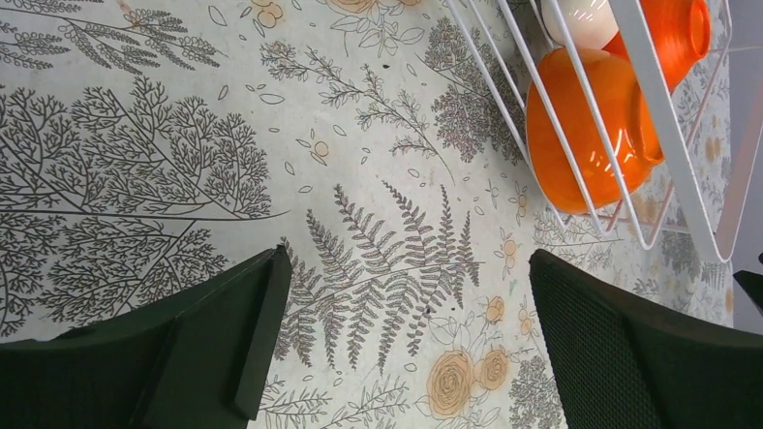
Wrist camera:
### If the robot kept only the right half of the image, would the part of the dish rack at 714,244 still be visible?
yes

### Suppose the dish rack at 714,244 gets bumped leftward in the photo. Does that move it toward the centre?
yes

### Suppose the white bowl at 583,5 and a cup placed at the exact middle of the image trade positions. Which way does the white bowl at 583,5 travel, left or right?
left

